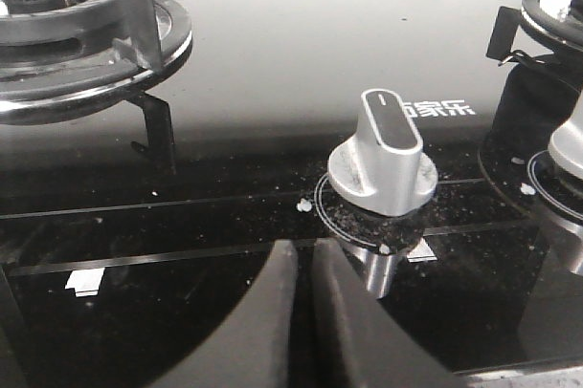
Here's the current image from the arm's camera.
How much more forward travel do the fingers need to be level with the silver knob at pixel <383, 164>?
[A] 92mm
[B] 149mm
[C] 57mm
C

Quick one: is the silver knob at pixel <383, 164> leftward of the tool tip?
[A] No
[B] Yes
A

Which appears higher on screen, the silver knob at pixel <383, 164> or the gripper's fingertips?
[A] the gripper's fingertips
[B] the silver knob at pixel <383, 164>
B

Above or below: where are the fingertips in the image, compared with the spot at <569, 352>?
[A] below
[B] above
B

